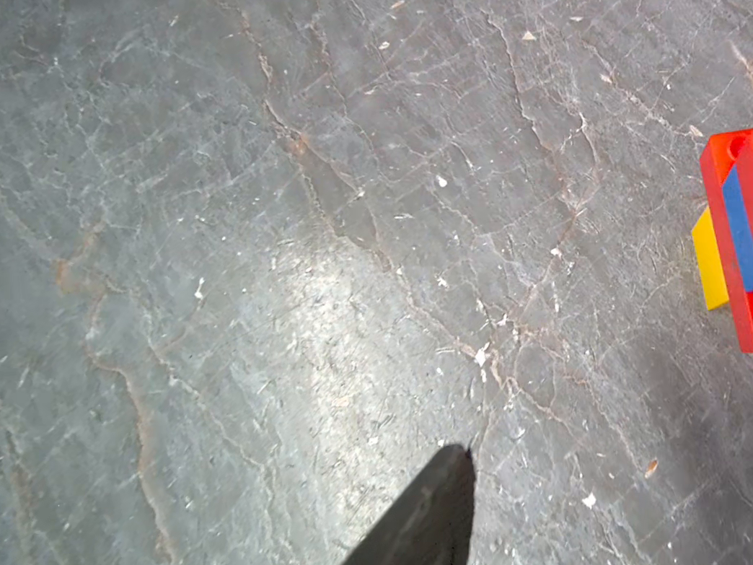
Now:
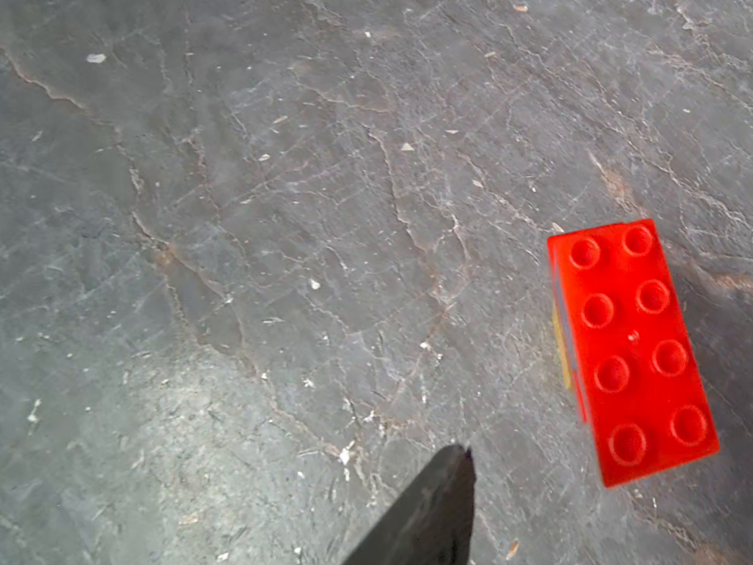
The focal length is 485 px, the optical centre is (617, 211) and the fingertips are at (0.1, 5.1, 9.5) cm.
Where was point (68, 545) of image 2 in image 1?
[240, 413]
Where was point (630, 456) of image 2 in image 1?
out of view
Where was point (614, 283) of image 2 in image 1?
out of view
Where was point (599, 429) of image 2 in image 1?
out of view
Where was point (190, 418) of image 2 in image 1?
[334, 307]
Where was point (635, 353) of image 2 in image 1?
out of view
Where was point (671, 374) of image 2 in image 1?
out of view
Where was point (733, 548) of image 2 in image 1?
out of view
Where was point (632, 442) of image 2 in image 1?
out of view
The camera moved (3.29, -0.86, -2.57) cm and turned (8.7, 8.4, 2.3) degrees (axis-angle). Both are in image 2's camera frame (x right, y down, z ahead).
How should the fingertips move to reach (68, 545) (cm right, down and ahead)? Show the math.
Match in image 1: (240, 413)
Lens distortion: small, but non-square pixels can throw off triangulation
Depth ≈ 17.4 cm
Right of the camera ≈ -19.7 cm
Down from the camera ≈ 11.2 cm
From the fingertips = (right, down, depth) − fingertips = (-19.7, 11.2, 17.4) − (0.1, 5.1, 9.5) = (-19.8, 6.1, 7.9) cm
Between the fingers? no
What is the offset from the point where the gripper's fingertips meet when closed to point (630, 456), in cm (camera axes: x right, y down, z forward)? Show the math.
Match in image 1: out of view, so can't triangulate
Depth ≈ 12.0 cm
Right of the camera ≈ 0.3 cm
Down from the camera ≈ 5.7 cm
From the fingertips = (right, down, depth) − fingertips = (0.3, 5.7, 12.0) − (0.1, 5.1, 9.5) = (0.2, 0.6, 2.5) cm
Between the fingers? no
